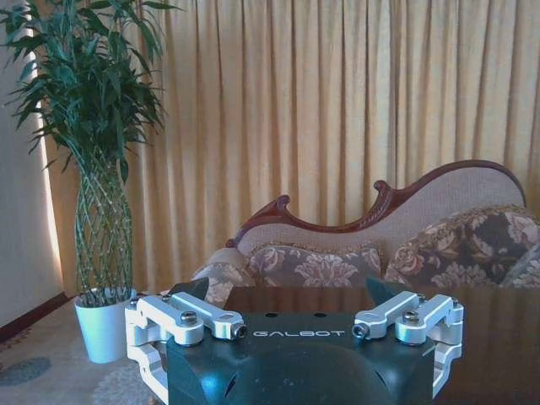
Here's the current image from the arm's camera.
deeper object, the spot at pixel (x=261, y=199) vs the spot at pixel (x=90, y=104) ... the spot at pixel (x=261, y=199)
the spot at pixel (x=336, y=19) camera range ... 7.4 ft
the spot at pixel (x=526, y=72) depth value ... 7.4 ft
